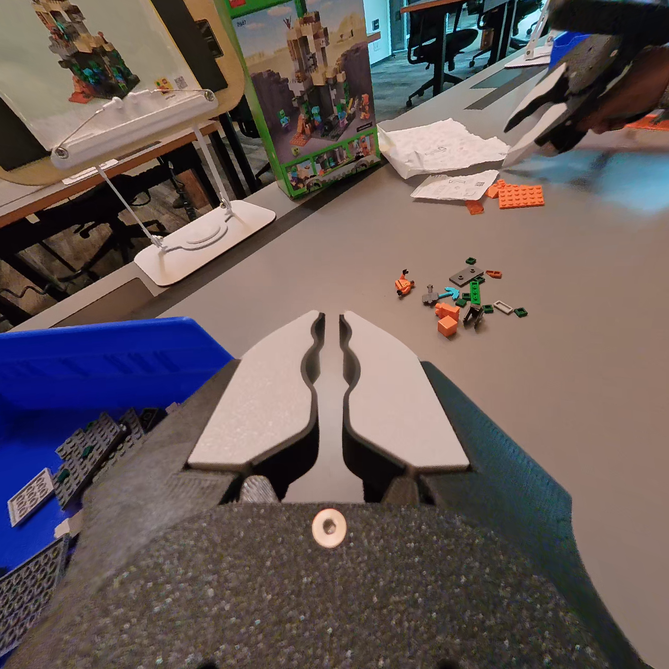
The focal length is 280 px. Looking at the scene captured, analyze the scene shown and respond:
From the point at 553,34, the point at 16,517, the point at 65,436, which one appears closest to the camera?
the point at 16,517

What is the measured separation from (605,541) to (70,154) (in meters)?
0.576

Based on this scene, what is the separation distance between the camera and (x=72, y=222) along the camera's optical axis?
1.354 m

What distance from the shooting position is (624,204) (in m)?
0.322

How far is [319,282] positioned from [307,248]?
0.278 ft

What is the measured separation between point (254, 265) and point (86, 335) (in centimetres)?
23.0

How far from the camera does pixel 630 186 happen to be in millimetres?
339

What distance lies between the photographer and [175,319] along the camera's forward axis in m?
0.189

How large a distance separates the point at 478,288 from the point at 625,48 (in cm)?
28.9

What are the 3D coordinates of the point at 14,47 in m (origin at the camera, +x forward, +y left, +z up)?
(0.292, 0.333, 0.298)

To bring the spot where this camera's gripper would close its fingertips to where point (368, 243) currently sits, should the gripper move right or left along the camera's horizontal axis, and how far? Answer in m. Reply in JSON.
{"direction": "right", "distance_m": 0.047}

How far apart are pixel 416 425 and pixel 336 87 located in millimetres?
557

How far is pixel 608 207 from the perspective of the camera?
324 mm

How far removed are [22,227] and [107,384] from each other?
4.927 feet

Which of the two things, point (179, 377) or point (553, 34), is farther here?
point (553, 34)

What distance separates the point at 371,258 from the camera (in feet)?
1.174

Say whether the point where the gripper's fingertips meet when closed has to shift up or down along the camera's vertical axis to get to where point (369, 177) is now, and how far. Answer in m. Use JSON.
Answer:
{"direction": "up", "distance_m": 0.278}

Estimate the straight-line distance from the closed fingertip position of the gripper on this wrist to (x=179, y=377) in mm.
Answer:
162

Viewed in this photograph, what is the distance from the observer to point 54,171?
32.9cm

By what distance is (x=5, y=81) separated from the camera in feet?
0.962

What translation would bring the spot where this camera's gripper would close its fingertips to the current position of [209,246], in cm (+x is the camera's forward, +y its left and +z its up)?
(31.8, 20.5, 13.6)

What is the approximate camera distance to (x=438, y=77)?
2654 millimetres

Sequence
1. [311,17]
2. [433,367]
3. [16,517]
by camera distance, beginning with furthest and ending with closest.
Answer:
[311,17], [16,517], [433,367]

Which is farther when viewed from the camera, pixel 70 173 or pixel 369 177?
pixel 369 177

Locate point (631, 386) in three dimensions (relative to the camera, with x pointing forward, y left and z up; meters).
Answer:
(0.198, -0.210, -0.037)

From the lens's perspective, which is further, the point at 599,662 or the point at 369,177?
the point at 369,177

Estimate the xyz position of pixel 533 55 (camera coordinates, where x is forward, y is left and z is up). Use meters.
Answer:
(0.828, -0.587, 0.823)
